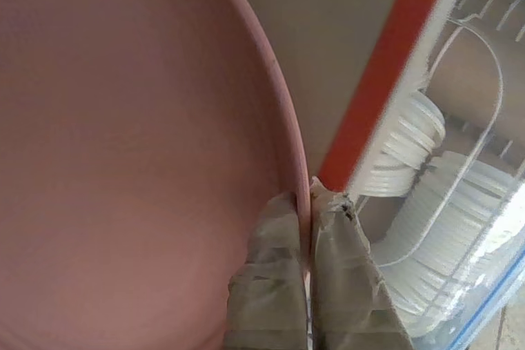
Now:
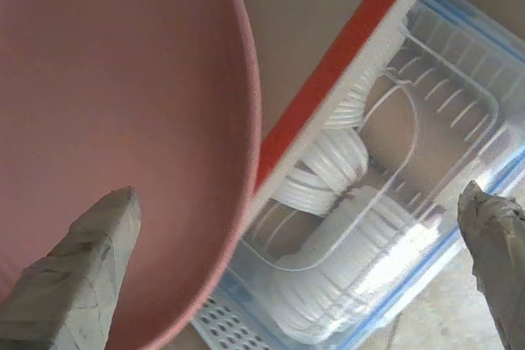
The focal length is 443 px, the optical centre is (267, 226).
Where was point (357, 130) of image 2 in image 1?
[423, 91]
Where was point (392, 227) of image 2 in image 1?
[493, 195]
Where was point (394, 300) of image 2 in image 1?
[513, 276]
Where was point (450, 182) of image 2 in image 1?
out of view
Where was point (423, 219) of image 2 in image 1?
out of view
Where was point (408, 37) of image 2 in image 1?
out of view
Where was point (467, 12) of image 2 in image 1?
out of view
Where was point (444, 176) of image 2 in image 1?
out of view
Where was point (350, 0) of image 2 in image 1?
out of view
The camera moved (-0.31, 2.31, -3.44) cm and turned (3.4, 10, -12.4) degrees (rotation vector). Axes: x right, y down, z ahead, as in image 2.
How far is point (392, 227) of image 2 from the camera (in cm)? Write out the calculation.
Same point in image 1: (493, 195)
Lens distortion: small
Corrected for the turn = (493, 195) rotated by (-3.4, -10, 12.4) degrees = (402, 260)
Shift in y = 260 - 227 = 33 px
Pixels from centre = 260 - 226 = 34 px
Depth = (focal length * move down - pixels from centre * move ahead) / shift = (443 * 2.31 - 34 * (-3.44)) / 33 = (1023.33 - (-116.96)) / 33 = 1140.29 / 33 = 34.6 cm
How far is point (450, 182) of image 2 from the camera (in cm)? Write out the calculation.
Same point in image 1: out of view, so can't triangulate
Depth by eye ≈ 32.6 cm
